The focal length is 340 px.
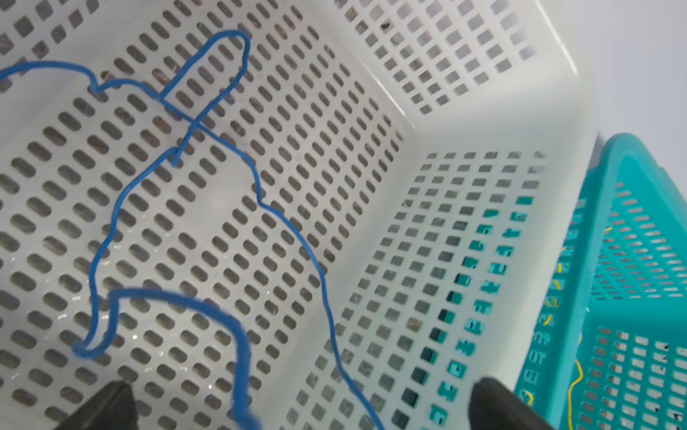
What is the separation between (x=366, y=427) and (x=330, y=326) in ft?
0.185

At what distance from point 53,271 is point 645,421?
1.537 feet

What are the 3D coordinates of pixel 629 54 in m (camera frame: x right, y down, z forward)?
(0.208, -0.112, 0.287)

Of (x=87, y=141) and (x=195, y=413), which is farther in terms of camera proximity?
(x=195, y=413)

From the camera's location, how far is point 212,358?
0.188 meters

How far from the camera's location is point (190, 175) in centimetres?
18.2

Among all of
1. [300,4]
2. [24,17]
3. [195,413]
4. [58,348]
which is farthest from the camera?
[300,4]

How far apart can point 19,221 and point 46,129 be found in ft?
0.137

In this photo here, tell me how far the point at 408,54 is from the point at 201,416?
0.806 ft

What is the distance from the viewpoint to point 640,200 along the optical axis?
0.272 meters

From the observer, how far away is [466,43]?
0.736 feet

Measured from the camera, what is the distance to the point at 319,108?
0.231 metres

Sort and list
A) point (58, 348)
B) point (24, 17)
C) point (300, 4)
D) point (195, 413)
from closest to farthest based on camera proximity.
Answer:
point (24, 17)
point (58, 348)
point (195, 413)
point (300, 4)

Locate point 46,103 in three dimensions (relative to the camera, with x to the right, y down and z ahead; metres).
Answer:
(-0.140, -0.049, 0.142)

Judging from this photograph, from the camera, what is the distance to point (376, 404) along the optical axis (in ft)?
0.581

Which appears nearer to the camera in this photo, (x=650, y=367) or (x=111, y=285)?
(x=111, y=285)

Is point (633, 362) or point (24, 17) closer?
point (24, 17)

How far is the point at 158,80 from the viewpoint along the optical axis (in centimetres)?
17.2

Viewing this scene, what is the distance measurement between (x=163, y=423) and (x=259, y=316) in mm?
71

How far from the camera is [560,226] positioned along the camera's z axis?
0.625ft

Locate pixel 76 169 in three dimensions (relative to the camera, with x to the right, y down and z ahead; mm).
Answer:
(-130, -21, 150)

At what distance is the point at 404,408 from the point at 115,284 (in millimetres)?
152

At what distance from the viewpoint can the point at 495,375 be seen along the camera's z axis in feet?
0.527
